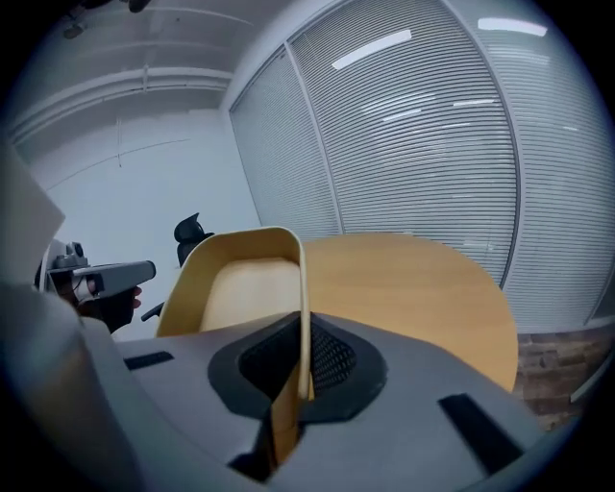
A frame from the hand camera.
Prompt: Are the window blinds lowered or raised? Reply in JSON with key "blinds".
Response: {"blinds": "lowered"}

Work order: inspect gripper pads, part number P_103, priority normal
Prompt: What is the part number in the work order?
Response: The part number is P_103.

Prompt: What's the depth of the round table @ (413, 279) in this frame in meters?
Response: 0.366 m.

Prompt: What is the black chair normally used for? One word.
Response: Sitting

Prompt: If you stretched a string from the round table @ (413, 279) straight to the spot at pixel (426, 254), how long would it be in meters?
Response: 0.166 m.

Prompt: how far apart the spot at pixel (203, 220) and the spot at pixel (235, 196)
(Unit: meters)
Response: 0.474 m.

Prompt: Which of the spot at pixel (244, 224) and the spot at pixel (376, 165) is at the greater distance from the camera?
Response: The spot at pixel (244, 224).

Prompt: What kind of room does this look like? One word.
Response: Office

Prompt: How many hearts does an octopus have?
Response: Three hearts

